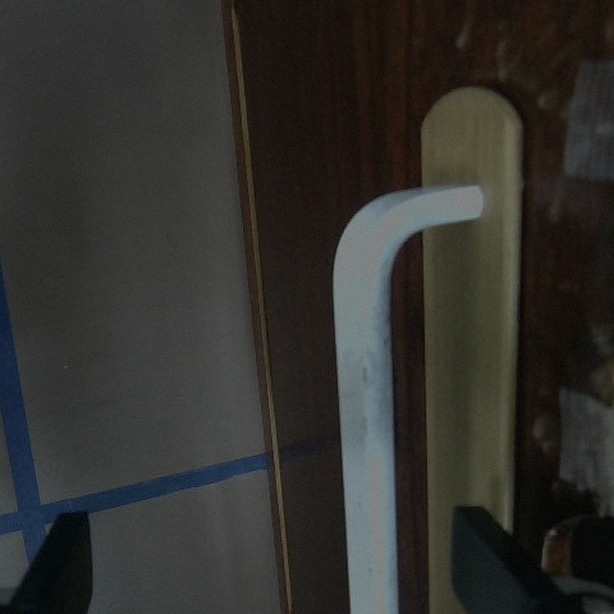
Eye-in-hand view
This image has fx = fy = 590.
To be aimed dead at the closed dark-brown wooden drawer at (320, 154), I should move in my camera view up.
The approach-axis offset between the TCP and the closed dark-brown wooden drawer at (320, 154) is 6 cm.
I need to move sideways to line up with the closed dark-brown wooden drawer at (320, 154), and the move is 2 cm right.
